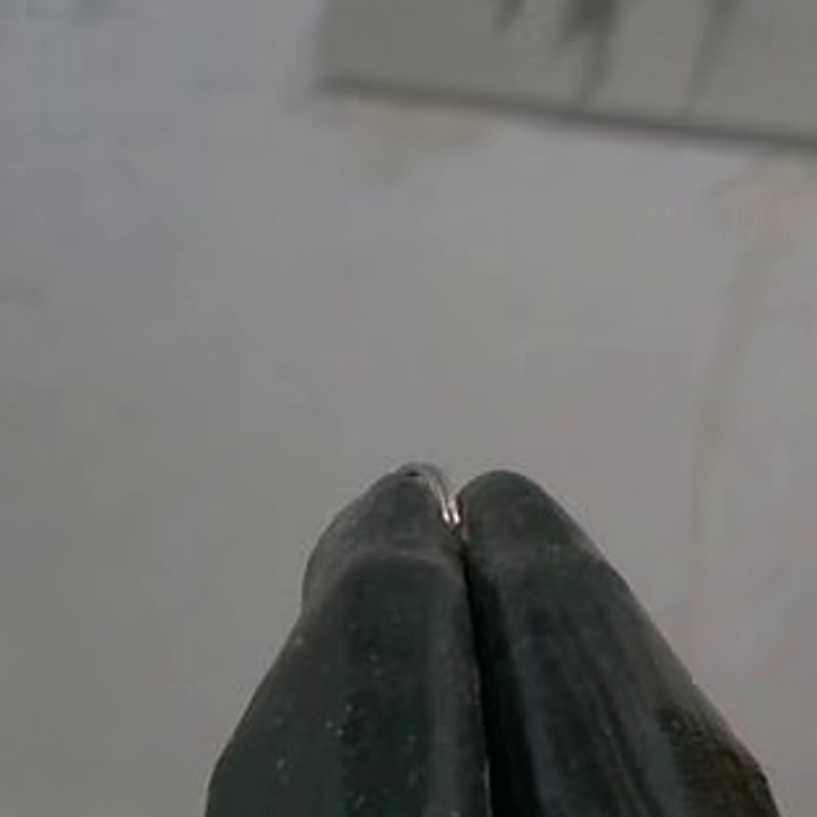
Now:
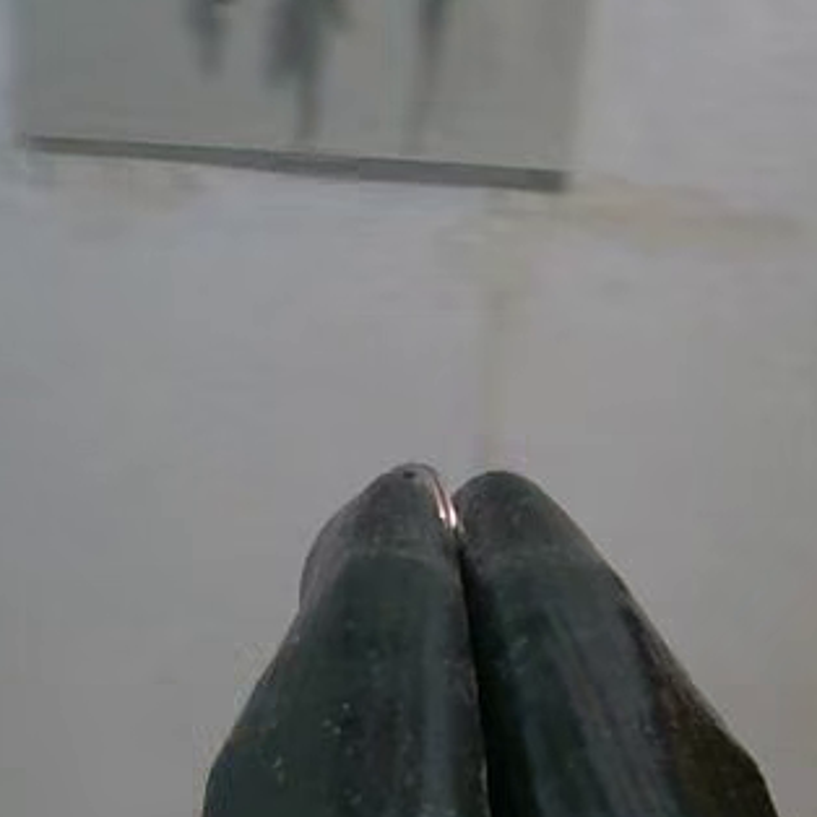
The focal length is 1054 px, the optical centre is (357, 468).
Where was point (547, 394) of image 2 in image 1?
[787, 354]
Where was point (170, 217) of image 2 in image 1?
[448, 161]
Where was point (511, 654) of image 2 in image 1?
on the gripper
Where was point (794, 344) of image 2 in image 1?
out of view
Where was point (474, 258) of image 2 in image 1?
[735, 220]
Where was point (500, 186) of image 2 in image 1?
[770, 152]
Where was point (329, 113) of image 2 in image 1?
[614, 73]
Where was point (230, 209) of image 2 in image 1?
[506, 157]
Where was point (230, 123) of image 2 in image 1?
[518, 77]
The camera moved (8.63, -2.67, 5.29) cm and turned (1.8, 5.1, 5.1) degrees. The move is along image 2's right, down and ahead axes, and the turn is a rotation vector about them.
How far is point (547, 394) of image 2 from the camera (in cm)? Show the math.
Same point in image 1: (787, 354)
Lens distortion: small
Corrected for the turn = (787, 354) rotated by (-1.8, -5.1, -5.1) degrees = (670, 358)
Shift in x = 670 − 547 = 123 px
Pixels from centre = 670 − 357 = 313 px
Depth = (focal length × move right − pixels from centre × move ahead) / shift = (1054 × 8.63 − 313 × 5.29) / 123 = (9096.02 − 1655.77) / 123 = 7440.25 / 123 = 60.5 cm
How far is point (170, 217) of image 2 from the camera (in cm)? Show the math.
Same point in image 1: (448, 161)
Lens distortion: small
Corrected for the turn = (448, 161) rotated by (-1.8, -5.1, -5.1) degrees = (328, 195)
Shift in x = 328 − 170 = 158 px
Pixels from centre = 328 − 357 = -29 px
Depth = (focal length × move right − pixels from centre × move ahead) / shift = (1054 × 8.63 − (-29) × 5.29) / 158 = (9096.02 − (-153.41)) / 158 = 9249.43 / 158 = 58.5 cm
